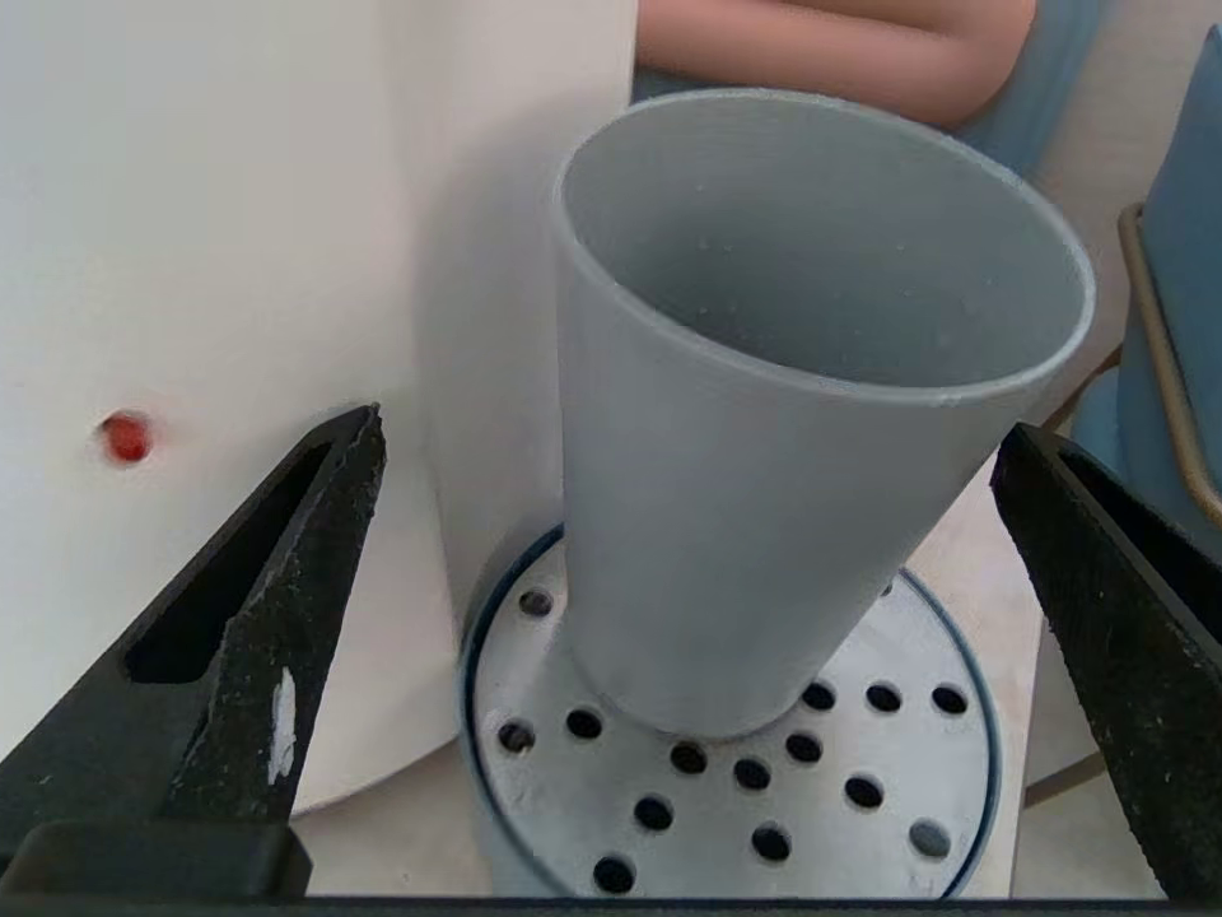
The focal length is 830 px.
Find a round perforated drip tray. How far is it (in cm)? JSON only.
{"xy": [826, 806], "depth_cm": 18.1}
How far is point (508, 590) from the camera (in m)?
0.207
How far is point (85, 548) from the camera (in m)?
0.136
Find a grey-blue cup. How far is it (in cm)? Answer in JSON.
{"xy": [826, 284], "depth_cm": 16.2}
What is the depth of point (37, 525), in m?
0.131
